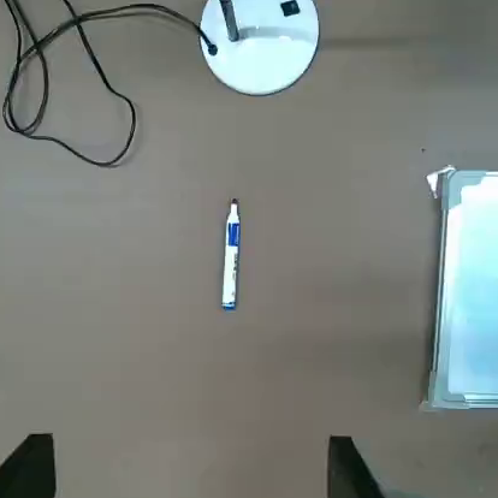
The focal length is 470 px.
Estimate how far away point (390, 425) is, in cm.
60.8
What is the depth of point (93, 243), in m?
0.590
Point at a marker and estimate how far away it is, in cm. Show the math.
Location: (233, 221)
Edges: (228, 309), (234, 200)
Apparent size = √((234 - 228)² + (309 - 200)²) = 109 px
Actual size ≈ 13.6 cm
Depth = focal length × actual size / apparent size = 470 × 13.6 / 109 = 58.6 cm
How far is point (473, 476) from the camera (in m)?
0.614
